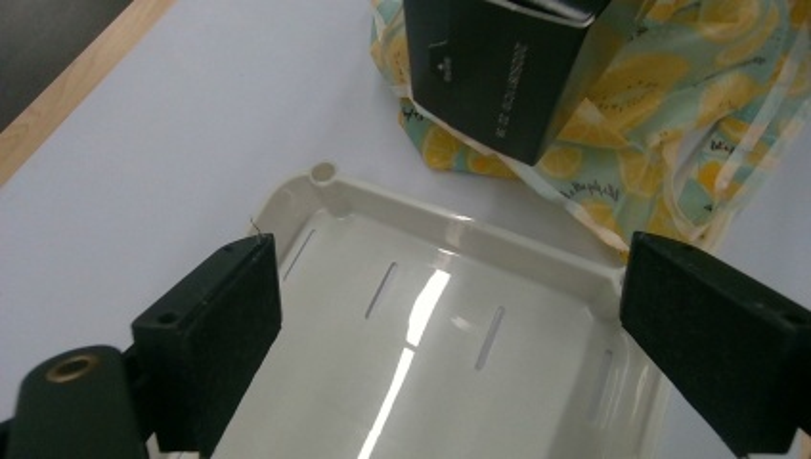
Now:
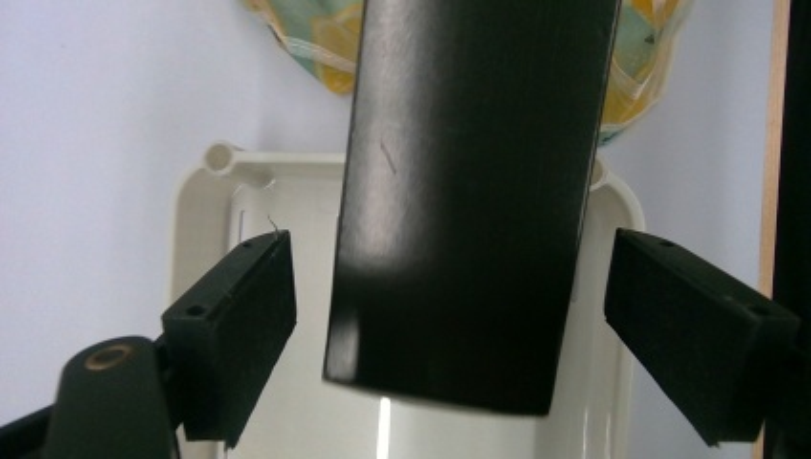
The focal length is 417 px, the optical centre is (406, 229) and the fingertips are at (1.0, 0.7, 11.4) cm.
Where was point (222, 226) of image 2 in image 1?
[291, 237]
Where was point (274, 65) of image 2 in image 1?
[393, 137]
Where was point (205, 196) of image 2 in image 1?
[295, 202]
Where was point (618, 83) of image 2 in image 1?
[677, 225]
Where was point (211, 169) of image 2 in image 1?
[313, 178]
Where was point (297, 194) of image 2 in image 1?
[364, 232]
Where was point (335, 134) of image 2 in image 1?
[417, 198]
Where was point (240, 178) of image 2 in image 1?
[327, 200]
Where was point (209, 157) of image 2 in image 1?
[315, 170]
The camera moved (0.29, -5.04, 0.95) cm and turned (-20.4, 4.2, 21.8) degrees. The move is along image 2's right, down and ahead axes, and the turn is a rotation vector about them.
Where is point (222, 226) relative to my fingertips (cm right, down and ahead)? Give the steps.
In image 1: (291, 237)
Lens distortion: small
Corrected for the turn = (291, 237) rotated by (20.4, -4.2, -21.8) degrees = (235, 138)
Shift in y = 138 − 226 = -88 px
Pixels from centre = 138 − 229 = -91 px
Depth = (focal length × move down − pixels from centre × move ahead) ÷ shift = (417 × (-5.04) − (-91) × 0.95) ÷ (-88) = (-2101.68 − (-86.45)) ÷ (-88) = -2015.23 ÷ (-88) = 22.9 cm
Right of the camera = (x − centre x) × depth ÷ focal length = (222 − 406) × 22.9 ÷ 417 = -10.1 cm
Down from the camera = (y − centre y) × depth ÷ focal length = (226 − 229) × 22.9 ÷ 417 = -0.2 cm
Offset = (right, down, depth) − fingertips = (-10.1, -0.2, 22.9) − (1.0, 0.7, 11.4) = (-11.1, -0.9, 11.5) cm
Between the fingers? no
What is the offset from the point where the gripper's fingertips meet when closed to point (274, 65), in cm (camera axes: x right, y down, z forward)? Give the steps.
In image 1: (393, 137)
Lens distortion: small
Corrected for the turn = (393, 137) rotated by (20.4, -4.2, -21.8) degrees = (288, -17)
Shift in y = -17 − 65 = -82 px
Pixels from centre = -17 − 229 = -246 px
Depth = (focal length × move down − pixels from centre × move ahead) ÷ shift = (417 × (-5.04) − (-246) × 0.95) ÷ (-82) = (-2101.68 − (-233.7)) ÷ (-82) = -1867.98 ÷ (-82) = 22.8 cm
Right of the camera = (x − centre x) × depth ÷ focal length = (274 − 406) × 22.8 ÷ 417 = -7.2 cm
Down from the camera = (y − centre y) × depth ÷ focal length = (65 − 229) × 22.8 ÷ 417 = -9.0 cm
Offset = (right, down, depth) − fingertips = (-7.2, -9.0, 22.8) − (1.0, 0.7, 11.4) = (-8.2, -9.7, 11.4) cm
Between the fingers? no
